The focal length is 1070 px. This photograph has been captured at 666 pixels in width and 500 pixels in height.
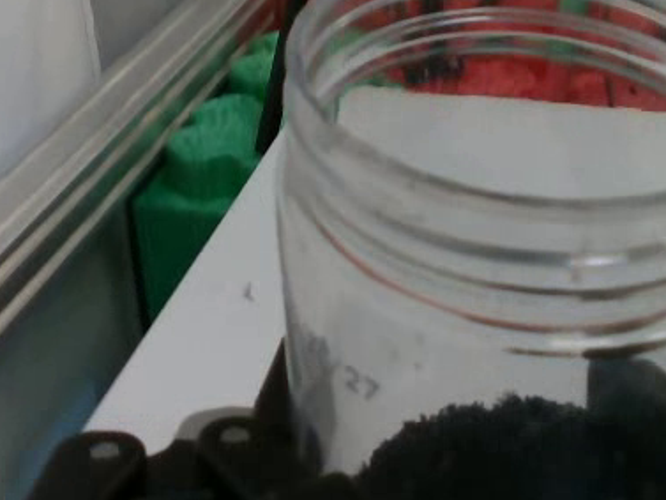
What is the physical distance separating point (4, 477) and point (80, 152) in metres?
0.279

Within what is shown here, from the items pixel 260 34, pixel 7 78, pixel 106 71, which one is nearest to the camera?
pixel 7 78

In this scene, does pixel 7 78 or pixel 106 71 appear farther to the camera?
pixel 106 71

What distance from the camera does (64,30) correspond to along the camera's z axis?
854mm

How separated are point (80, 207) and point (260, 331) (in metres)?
0.250

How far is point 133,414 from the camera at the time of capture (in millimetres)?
497

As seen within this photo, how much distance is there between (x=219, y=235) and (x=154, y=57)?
0.337 m

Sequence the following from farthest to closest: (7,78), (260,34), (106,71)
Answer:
(260,34)
(106,71)
(7,78)

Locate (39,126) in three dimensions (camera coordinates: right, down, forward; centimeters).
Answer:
(-23.1, -9.8, 82.7)

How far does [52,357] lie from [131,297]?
161mm

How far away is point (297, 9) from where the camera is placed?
0.798 meters

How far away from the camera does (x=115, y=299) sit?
101.0cm

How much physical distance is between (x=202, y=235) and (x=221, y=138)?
0.081m

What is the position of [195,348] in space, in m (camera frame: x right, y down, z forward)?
(-0.070, 0.050, 0.539)

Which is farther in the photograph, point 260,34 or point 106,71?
point 260,34

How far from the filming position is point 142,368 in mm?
526

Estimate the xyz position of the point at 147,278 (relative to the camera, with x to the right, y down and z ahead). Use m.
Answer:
(-0.158, 0.024, 0.907)

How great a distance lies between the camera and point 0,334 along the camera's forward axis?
0.664 m

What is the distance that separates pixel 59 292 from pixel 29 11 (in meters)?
0.239

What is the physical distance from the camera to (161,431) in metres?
0.486

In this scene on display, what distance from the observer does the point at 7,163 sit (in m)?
0.782

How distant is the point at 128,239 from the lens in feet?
3.287
